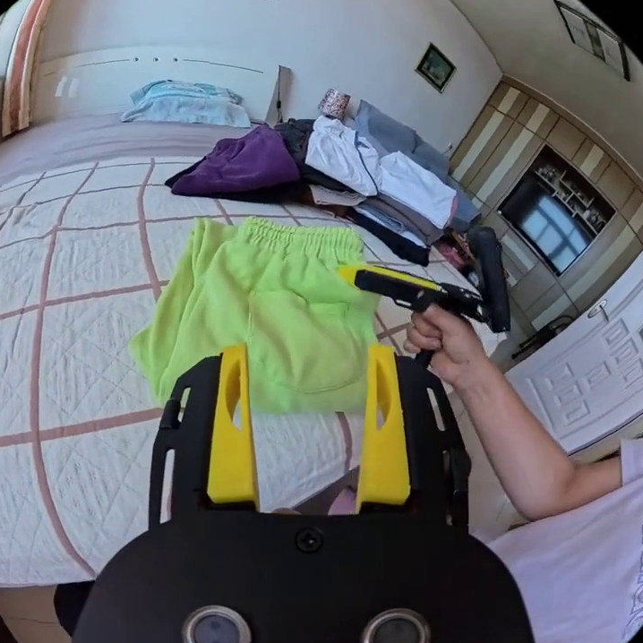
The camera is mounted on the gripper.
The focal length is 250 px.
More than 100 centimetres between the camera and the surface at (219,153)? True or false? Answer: False
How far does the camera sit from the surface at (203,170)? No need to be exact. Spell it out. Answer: Fifty-six centimetres
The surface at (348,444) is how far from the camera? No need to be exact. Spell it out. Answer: Thirty-two centimetres
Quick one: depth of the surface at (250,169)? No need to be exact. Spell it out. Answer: Fifty-seven centimetres
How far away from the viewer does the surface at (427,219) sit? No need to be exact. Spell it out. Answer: Sixty-seven centimetres
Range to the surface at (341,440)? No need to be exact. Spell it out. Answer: Thirty-one centimetres
